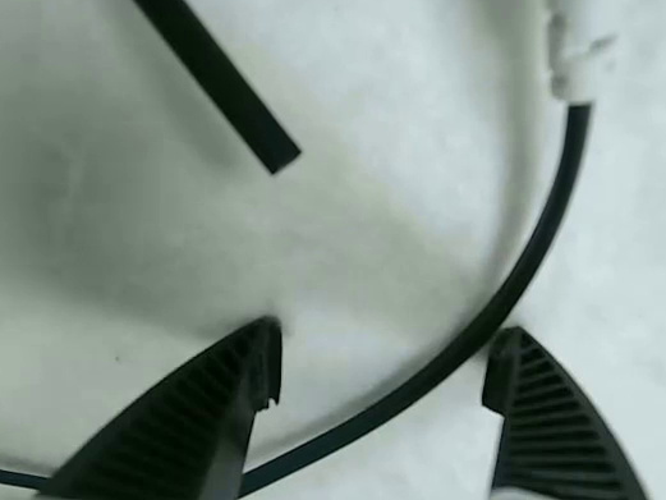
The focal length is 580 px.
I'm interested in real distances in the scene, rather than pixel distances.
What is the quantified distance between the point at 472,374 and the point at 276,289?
1.72 inches

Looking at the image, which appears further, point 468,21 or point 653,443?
point 653,443

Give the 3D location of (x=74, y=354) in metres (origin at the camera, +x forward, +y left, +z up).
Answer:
(0.120, 0.055, -0.022)

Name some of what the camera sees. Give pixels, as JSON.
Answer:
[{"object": "glossy black cable", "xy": [462, 348]}]

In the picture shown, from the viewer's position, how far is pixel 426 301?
0.354 feet

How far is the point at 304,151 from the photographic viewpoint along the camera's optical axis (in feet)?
0.299

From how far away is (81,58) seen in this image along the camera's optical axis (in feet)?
0.274

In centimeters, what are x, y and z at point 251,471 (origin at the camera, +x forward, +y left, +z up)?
(13.9, 2.0, -5.3)

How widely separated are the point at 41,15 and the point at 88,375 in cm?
7.5

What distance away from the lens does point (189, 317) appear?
11.3 cm

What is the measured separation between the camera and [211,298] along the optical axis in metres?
0.110

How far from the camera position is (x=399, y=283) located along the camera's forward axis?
0.106 metres

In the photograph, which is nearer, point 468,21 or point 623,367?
point 468,21

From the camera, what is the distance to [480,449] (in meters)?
0.133

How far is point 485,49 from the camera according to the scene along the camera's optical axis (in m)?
0.081

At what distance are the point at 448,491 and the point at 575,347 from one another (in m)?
0.053

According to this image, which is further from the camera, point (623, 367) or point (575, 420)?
point (623, 367)

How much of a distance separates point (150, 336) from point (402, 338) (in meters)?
0.051
